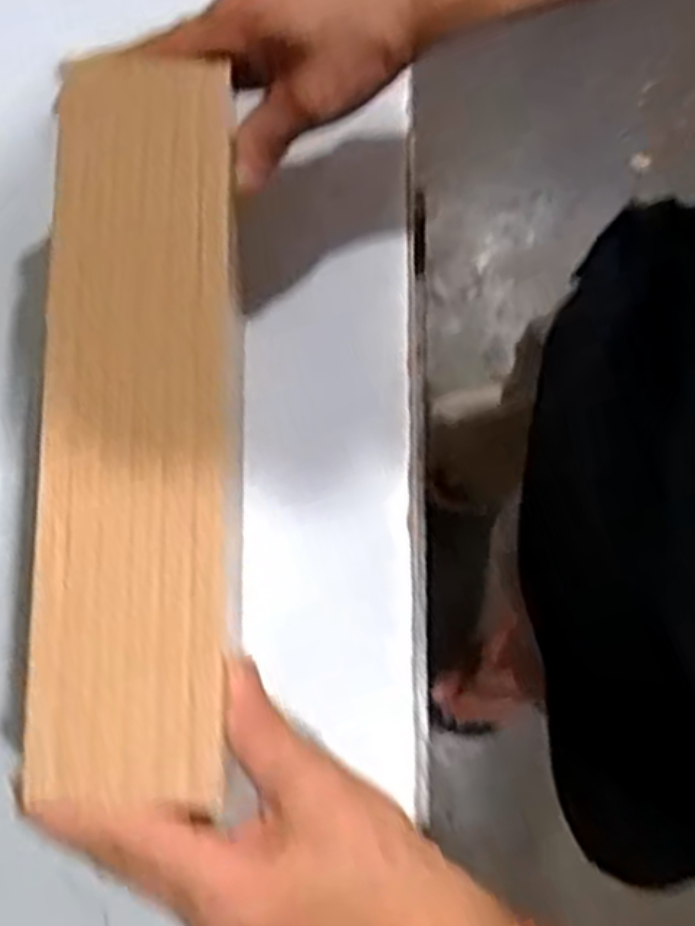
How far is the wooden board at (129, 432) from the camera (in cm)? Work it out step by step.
Endpoints: (162, 59), (119, 806)
Real size ≈ 30.2 cm
Apparent size = √((162 - 119)² + (806 - 59)²) = 748 px
Focal length ≈ 1070 px
Distance = focal length × real size / apparent size = 1070 × 30.2 / 748 = 43.2 cm
